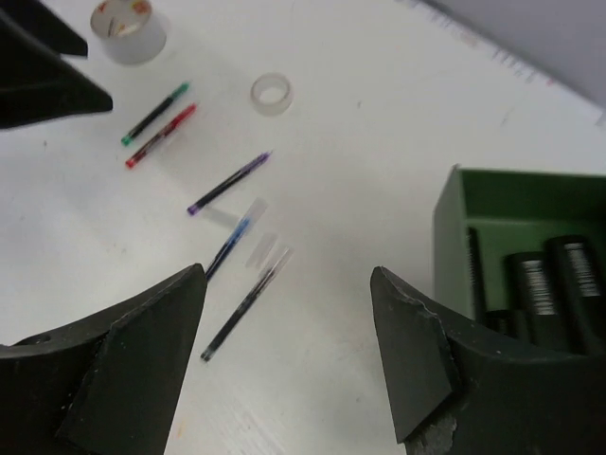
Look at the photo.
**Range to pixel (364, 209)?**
41.4 cm, roughly.

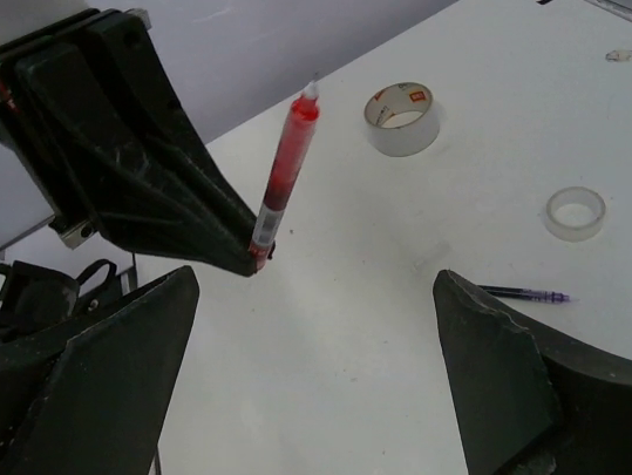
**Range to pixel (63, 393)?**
7.9 cm, roughly.

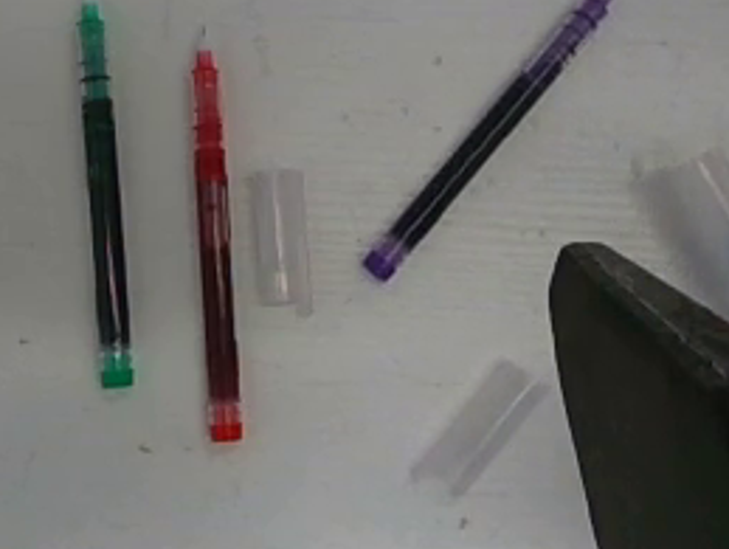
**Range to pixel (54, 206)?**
32.6 cm, roughly.

